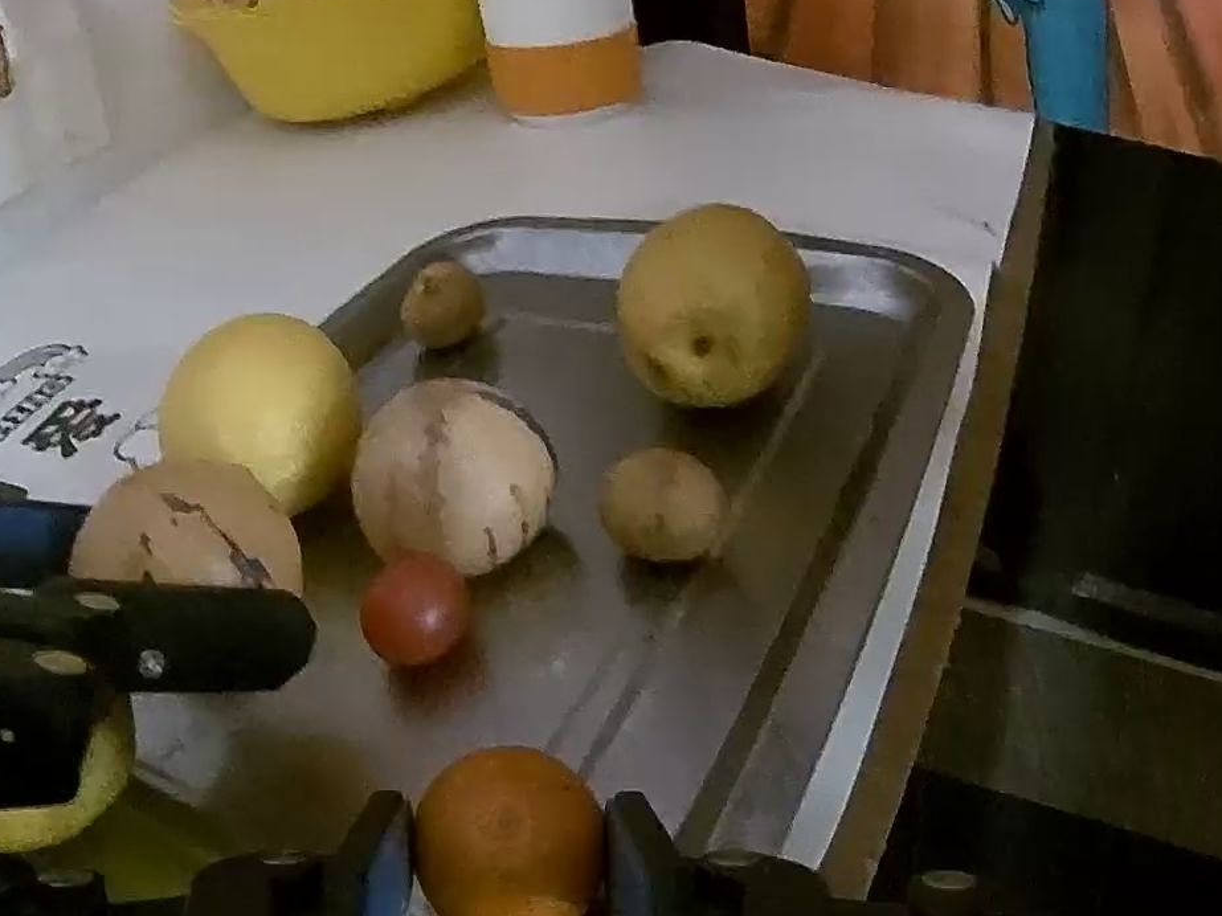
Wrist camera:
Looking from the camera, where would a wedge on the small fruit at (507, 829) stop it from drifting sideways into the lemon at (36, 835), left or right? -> left
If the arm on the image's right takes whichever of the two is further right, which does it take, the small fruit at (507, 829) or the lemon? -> the small fruit
